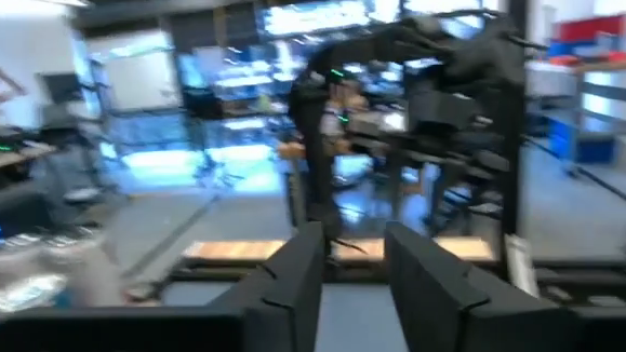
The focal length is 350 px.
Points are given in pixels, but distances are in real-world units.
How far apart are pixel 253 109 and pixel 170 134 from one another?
94.0cm

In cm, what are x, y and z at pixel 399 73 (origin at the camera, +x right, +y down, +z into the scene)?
(12.1, -14.3, 48.7)

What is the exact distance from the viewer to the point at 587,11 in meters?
2.896

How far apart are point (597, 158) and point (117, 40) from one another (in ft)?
14.734

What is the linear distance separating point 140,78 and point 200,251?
3193 millimetres

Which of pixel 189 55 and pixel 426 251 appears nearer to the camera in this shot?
pixel 426 251

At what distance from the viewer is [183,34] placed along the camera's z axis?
3324 millimetres

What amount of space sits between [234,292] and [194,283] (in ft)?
2.637

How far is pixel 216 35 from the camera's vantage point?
10.824 feet

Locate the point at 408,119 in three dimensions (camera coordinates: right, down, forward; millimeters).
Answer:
(126, -75, 462)

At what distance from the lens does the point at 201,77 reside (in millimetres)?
3429

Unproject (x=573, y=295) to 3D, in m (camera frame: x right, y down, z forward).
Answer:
(0.479, 0.220, 0.627)

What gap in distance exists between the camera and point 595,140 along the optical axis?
2862mm

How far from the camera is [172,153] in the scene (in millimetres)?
3720

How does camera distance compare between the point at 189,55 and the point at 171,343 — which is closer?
the point at 171,343

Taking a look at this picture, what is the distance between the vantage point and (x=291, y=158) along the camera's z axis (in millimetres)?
1936

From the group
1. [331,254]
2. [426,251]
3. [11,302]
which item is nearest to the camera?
[426,251]

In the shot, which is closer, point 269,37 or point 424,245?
point 424,245

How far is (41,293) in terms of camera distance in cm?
31.5

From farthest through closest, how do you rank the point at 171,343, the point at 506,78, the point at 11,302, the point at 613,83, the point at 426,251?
the point at 613,83 > the point at 506,78 > the point at 11,302 > the point at 426,251 > the point at 171,343

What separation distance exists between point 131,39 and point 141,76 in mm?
344

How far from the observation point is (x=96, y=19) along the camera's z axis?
3.333 meters

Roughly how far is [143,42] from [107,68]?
471mm
